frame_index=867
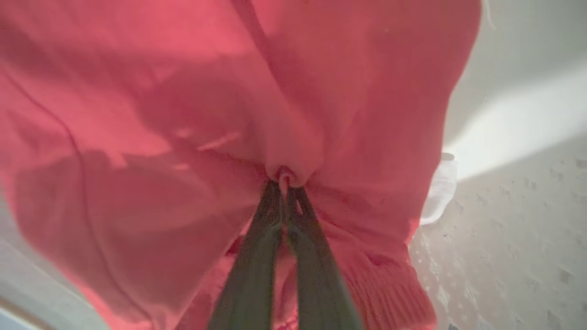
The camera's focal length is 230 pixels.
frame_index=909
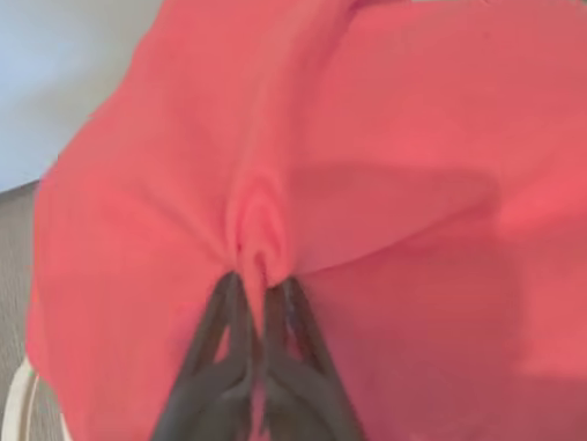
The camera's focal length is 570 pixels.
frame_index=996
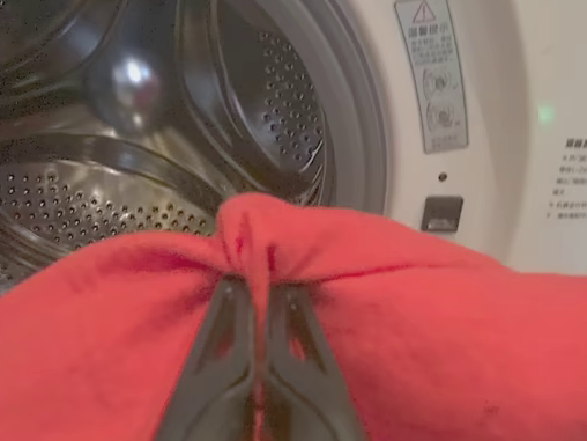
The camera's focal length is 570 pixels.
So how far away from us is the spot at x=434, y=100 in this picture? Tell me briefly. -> 29.2 cm or so.
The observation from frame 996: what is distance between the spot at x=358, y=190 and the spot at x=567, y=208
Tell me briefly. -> Approximately 11.4 cm.
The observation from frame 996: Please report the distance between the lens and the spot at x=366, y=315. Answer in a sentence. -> The depth is 10.0 cm.
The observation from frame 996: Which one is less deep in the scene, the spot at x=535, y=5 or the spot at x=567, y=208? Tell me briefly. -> The spot at x=535, y=5, it seems.
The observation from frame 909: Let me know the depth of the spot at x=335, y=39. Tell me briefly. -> Approximately 12.2 cm.
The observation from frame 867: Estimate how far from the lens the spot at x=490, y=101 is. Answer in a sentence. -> The depth is 11.2 cm.
